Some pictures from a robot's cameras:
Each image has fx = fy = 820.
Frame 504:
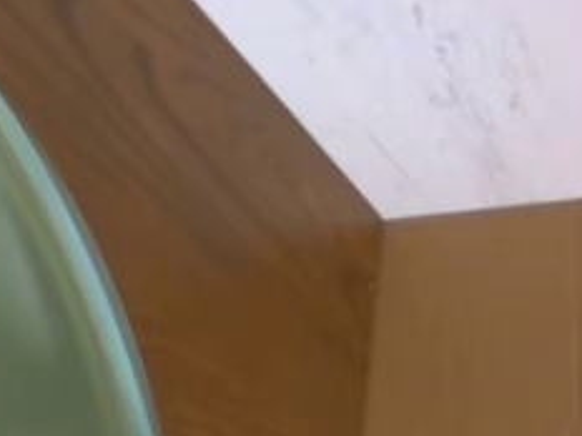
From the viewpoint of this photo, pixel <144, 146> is 0.491 meters away.
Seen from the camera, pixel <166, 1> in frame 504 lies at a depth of 0.534 meters.
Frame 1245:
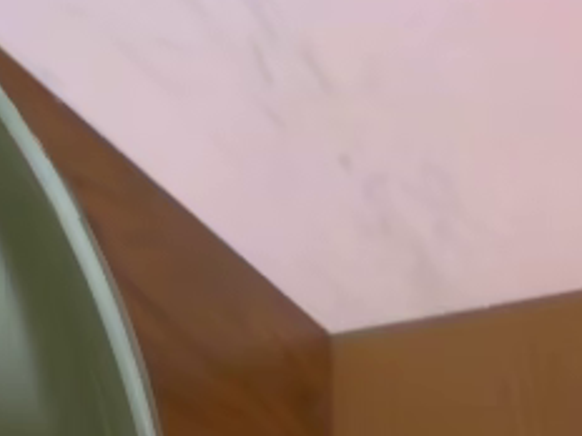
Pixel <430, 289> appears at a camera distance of 0.758 meters.
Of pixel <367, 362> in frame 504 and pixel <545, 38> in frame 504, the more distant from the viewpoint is pixel <367, 362> in frame 504.
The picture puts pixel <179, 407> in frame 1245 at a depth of 0.553 meters.
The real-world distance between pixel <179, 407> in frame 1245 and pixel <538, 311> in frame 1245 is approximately 0.364 meters.
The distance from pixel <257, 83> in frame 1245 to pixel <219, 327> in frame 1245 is 0.213 meters.
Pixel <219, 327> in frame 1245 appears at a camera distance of 0.636 meters.
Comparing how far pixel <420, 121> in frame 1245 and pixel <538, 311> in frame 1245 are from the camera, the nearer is pixel <420, 121> in frame 1245.
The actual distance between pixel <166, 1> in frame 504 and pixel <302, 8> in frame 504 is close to 0.092 meters.
